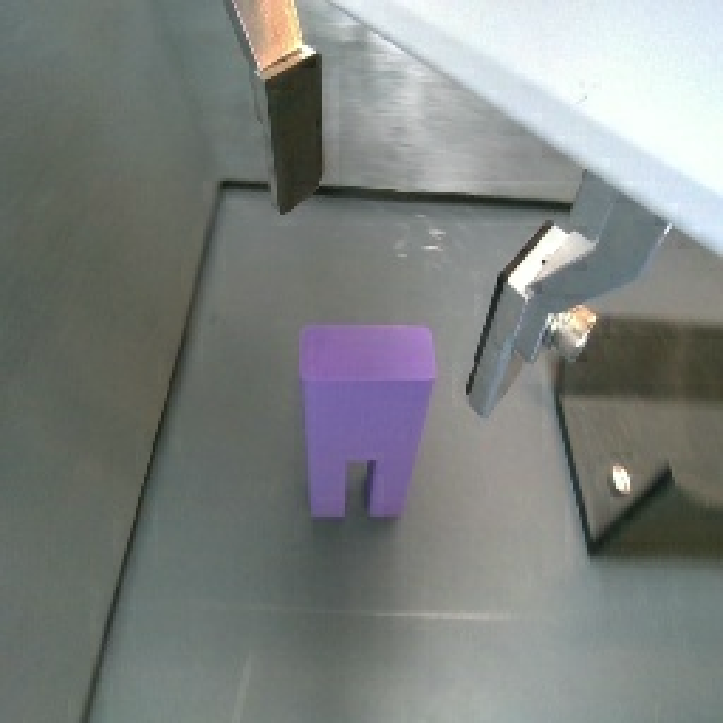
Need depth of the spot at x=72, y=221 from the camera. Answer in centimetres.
about 24.8 cm
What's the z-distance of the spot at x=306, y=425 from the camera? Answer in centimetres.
about 18.9 cm
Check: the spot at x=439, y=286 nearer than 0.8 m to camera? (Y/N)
Y
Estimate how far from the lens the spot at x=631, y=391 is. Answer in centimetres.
about 28.2 cm
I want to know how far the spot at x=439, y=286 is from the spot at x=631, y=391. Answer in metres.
about 0.137 m
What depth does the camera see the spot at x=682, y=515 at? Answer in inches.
about 8.0 in
